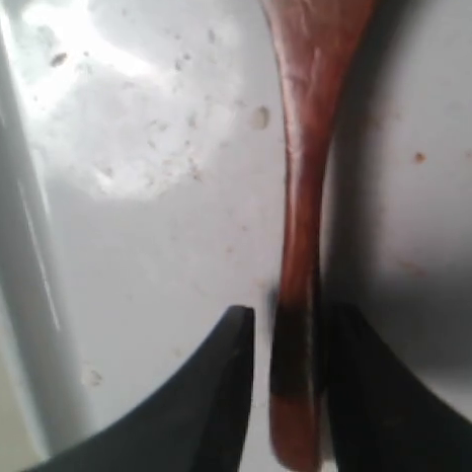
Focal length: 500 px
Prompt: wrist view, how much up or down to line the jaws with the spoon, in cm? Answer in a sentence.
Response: The vertical component of the spoon's offset from the gripper axis, in the wrist image, is 7.2 cm up.

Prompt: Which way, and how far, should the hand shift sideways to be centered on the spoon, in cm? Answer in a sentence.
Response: Relative to the jaws, the side-to-side position of the spoon is 0.4 cm right.

